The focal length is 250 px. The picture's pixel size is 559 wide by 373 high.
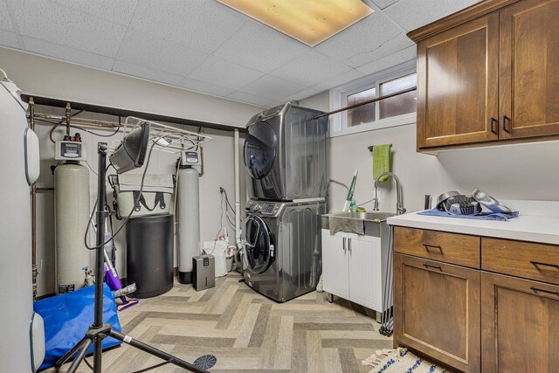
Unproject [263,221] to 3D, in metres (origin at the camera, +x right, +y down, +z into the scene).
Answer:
(-0.17, 0.36, 2.61)

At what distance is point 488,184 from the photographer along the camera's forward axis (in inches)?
74.7

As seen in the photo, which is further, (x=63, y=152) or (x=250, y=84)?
(x=250, y=84)

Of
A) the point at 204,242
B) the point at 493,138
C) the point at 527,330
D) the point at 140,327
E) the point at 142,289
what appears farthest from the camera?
the point at 204,242

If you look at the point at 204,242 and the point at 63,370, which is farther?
the point at 204,242

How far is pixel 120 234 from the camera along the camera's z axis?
281cm

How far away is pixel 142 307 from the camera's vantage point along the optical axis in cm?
242

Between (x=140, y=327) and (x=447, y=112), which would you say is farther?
(x=140, y=327)

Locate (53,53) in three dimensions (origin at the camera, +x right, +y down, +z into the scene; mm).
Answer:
(-1982, -1165, 2223)

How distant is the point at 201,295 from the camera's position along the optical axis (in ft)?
8.82

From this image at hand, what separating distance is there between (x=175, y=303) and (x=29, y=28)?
2550 millimetres

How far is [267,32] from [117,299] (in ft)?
9.34

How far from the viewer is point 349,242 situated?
2.26 meters

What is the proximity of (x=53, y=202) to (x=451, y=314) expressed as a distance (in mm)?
3345

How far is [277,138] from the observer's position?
2.56m

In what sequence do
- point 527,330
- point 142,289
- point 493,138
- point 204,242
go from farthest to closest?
1. point 204,242
2. point 142,289
3. point 493,138
4. point 527,330

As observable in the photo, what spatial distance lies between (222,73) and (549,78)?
2.51 meters

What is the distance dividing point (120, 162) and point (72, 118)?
1757mm

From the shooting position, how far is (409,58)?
93.4 inches

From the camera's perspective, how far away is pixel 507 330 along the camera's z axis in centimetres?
125

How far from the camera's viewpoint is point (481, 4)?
1512 millimetres

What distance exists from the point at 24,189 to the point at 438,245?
2231mm

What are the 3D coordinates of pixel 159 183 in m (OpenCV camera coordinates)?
(-1.30, -0.03, 2.74)
